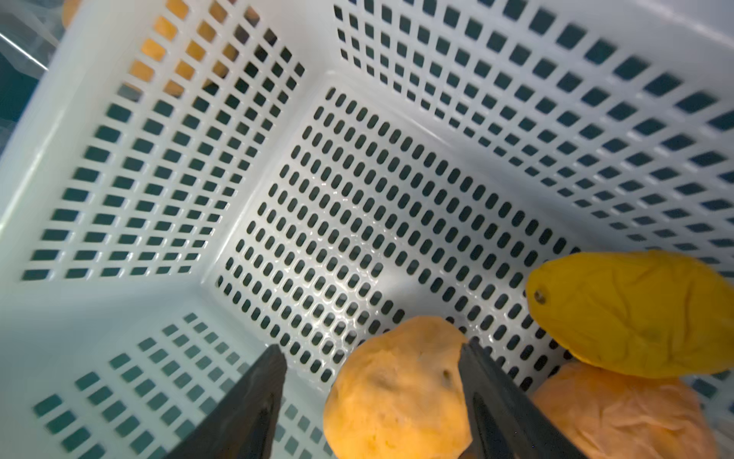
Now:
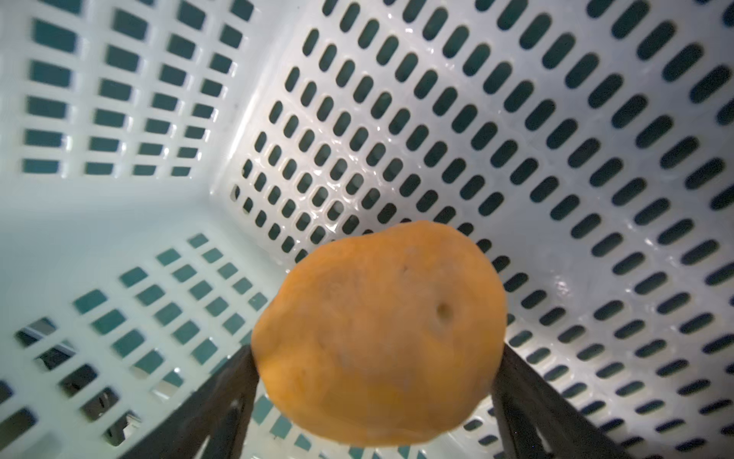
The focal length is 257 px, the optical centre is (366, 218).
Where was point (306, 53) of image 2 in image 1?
[247, 230]
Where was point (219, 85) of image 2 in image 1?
[194, 252]
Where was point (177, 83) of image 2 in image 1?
[170, 257]
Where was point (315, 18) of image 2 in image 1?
[251, 214]
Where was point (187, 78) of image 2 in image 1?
[176, 254]
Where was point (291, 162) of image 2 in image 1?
[238, 289]
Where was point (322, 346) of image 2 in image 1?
moved
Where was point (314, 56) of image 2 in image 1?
[251, 231]
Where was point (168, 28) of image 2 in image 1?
[171, 235]
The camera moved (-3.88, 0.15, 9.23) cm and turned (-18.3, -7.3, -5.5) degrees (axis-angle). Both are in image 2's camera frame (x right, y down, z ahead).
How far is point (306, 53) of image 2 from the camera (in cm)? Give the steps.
In image 1: (247, 230)
Lens distortion: small, but non-square pixels can throw off triangulation
Depth ≈ 11.1 cm
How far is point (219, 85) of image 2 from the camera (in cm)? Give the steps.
In image 1: (194, 252)
Lens distortion: small, but non-square pixels can throw off triangulation
Depth ≈ 10.8 cm
